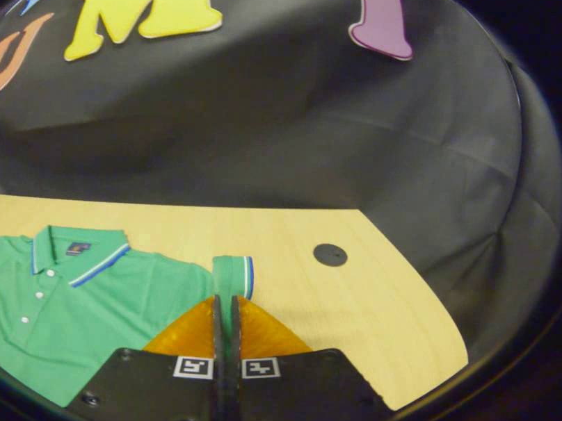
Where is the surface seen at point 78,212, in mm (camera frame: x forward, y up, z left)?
(290, -11, 378)

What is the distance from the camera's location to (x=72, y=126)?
253 mm

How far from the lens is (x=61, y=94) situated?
20.6cm

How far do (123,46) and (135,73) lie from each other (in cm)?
8.0

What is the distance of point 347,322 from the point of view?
0.22 metres

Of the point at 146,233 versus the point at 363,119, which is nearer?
the point at 146,233

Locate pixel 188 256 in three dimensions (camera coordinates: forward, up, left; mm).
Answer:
(271, -72, 120)

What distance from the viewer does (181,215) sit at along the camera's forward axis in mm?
357

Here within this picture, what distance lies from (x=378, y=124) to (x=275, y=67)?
0.21 metres

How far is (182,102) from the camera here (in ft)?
0.95

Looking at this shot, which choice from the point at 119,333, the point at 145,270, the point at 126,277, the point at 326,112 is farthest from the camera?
the point at 326,112

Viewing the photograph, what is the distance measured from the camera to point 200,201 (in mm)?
417

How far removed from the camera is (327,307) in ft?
0.78

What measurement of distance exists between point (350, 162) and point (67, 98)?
0.57 metres

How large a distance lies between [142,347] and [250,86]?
0.40 m

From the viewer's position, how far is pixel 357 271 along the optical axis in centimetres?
30.3

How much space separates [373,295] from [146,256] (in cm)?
31.0

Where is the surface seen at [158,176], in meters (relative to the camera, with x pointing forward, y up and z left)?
(0.371, 0.073, 0.230)

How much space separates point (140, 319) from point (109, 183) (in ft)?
1.15

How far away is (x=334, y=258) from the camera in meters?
0.32

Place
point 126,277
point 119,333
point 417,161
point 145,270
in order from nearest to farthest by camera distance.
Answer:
1. point 119,333
2. point 126,277
3. point 145,270
4. point 417,161

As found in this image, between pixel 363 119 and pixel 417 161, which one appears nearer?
pixel 363 119

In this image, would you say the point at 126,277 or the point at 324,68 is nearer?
the point at 126,277
